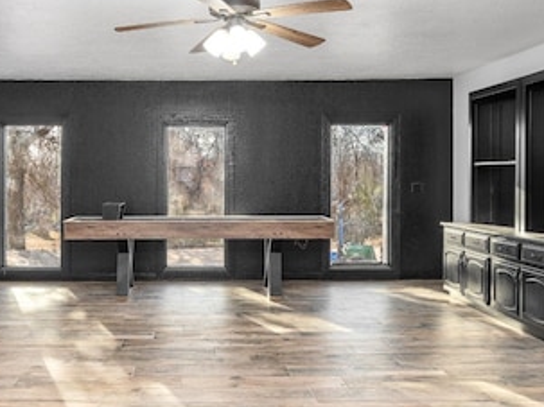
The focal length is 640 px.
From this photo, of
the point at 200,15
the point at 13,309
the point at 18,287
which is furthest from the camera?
the point at 18,287

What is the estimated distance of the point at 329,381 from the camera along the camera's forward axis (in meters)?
3.95

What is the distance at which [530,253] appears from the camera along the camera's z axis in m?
5.05

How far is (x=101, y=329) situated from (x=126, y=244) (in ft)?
6.33

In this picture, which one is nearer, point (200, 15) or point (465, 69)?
point (200, 15)

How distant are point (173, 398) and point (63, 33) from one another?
9.75ft

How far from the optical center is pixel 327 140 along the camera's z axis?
7.58 m

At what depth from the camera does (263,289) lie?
7.04 meters

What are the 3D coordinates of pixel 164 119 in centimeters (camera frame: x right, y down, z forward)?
(-126, -100, 749)

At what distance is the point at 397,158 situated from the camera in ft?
24.9

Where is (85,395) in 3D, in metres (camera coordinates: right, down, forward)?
(-1.04, 1.07, 3.65)

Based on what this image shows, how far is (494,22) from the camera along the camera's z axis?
15.5ft

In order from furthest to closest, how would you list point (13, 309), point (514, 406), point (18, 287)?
point (18, 287), point (13, 309), point (514, 406)

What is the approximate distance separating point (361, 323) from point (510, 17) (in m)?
2.67

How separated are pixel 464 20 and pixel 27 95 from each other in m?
5.04

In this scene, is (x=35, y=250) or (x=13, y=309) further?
(x=35, y=250)

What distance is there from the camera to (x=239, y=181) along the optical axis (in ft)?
24.9

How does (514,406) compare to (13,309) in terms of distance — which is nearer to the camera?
(514,406)

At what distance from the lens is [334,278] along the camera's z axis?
25.0 ft

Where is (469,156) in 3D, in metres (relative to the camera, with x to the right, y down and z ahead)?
(2.18, -0.52, 7.14)

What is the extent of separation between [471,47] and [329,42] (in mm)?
1331

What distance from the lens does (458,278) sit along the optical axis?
6.33 meters

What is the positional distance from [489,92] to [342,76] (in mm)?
1780
